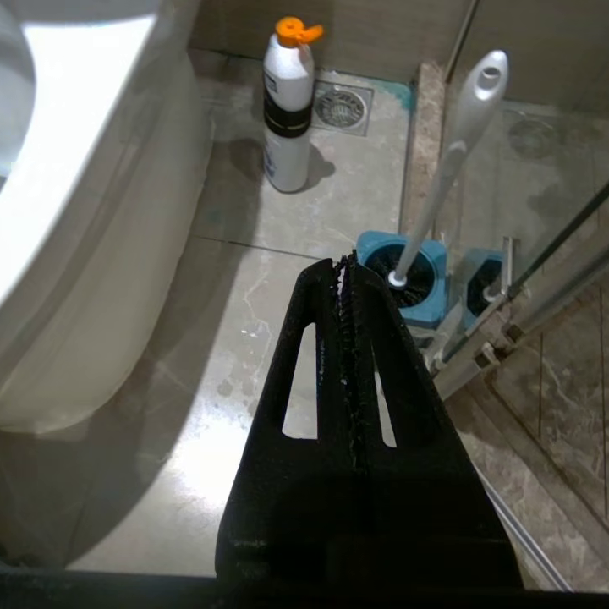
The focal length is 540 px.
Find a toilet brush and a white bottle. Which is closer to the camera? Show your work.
Toilet brush: pixel (407, 265), depth ≈ 56.1 cm
White bottle: pixel (287, 62), depth ≈ 62.8 cm
Comparison: 56.1 < 62.8
Closer to the camera: toilet brush
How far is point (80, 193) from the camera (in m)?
0.368
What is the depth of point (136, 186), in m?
0.613
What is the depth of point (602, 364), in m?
0.731
